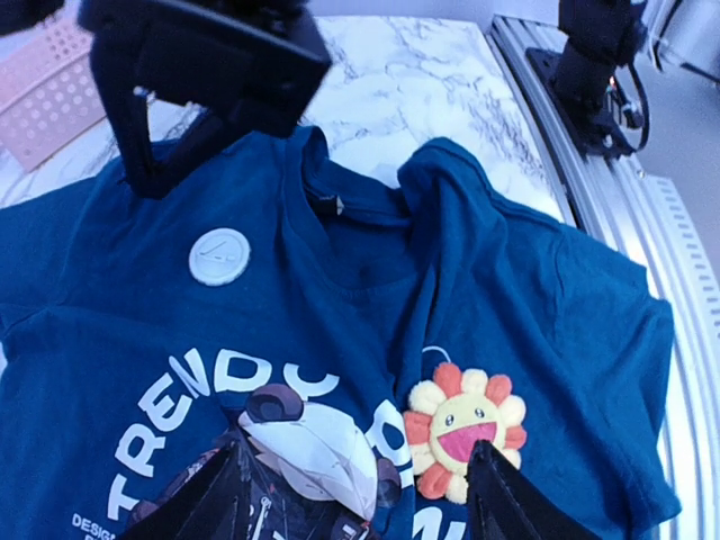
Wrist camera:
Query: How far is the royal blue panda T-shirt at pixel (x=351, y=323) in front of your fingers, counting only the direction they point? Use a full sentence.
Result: Looking down the gripper's axis, the fingertips are behind the royal blue panda T-shirt by 10.7 cm.
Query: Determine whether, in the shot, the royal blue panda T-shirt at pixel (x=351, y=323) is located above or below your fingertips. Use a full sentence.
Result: In the shot, the royal blue panda T-shirt at pixel (x=351, y=323) is above the fingertips.
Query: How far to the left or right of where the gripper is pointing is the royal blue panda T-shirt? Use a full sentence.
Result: The lateral shift required before the jaws line up with the royal blue panda T-shirt is 0.3 cm left.
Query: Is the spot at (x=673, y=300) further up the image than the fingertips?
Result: Yes.
